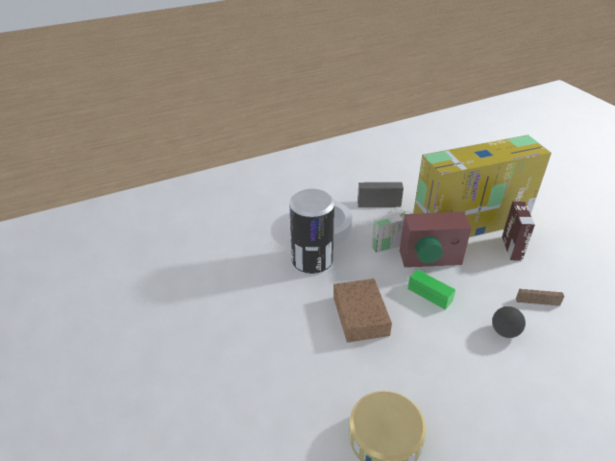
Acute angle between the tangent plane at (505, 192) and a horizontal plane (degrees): 90 degrees
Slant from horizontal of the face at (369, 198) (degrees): 90 degrees
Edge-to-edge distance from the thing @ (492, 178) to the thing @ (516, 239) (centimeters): 1.5cm
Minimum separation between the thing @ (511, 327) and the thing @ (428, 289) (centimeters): 6.1cm
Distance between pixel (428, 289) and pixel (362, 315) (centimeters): 11.4cm
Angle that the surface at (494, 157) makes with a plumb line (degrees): 89 degrees
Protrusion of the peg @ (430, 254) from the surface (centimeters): 1.9cm
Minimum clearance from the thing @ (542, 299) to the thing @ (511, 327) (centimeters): 4.3cm
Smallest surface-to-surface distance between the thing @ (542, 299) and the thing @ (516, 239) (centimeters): 8.3cm
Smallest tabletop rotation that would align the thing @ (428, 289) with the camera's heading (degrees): 49 degrees
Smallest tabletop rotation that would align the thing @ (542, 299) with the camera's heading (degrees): 82 degrees
